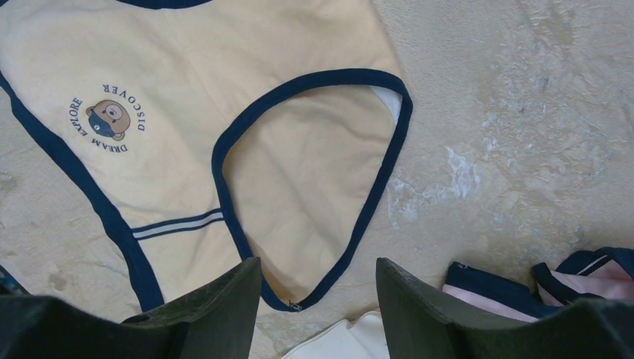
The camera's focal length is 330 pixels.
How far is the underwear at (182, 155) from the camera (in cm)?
20.3
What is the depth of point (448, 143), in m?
0.188
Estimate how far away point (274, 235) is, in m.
0.207
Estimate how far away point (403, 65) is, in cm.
17.9
